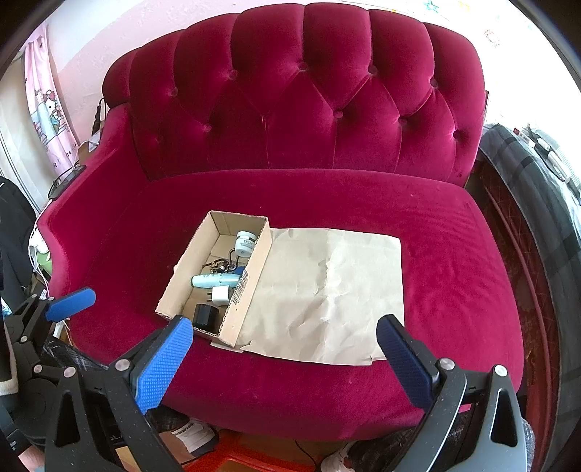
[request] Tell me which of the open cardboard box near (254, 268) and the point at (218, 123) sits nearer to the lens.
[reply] open cardboard box near (254, 268)
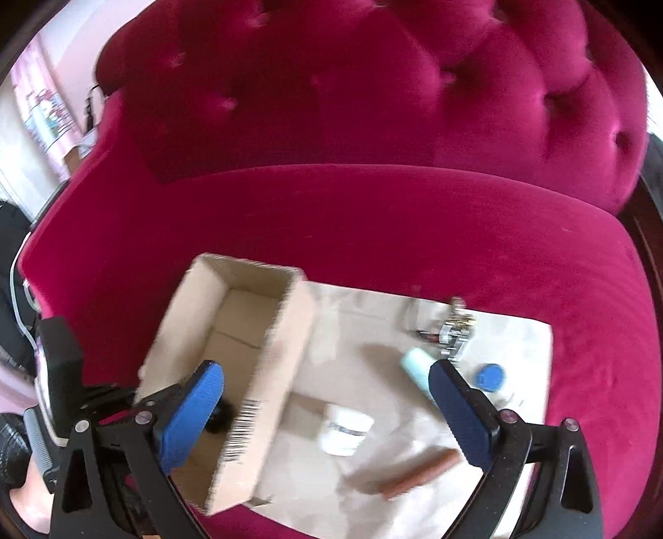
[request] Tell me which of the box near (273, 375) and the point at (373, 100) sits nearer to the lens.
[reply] box near (273, 375)
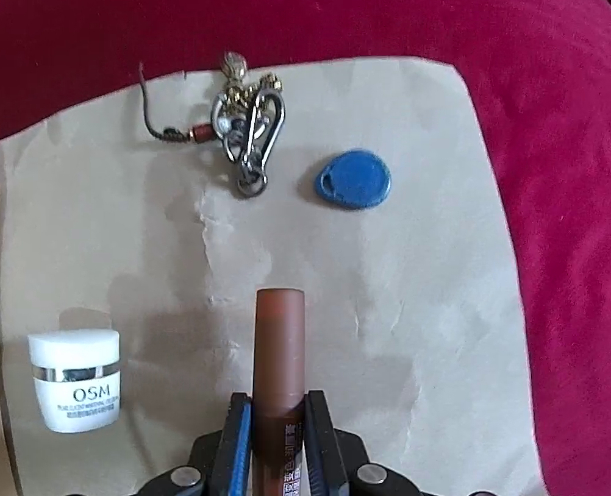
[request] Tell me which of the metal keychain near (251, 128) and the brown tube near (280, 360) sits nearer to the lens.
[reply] brown tube
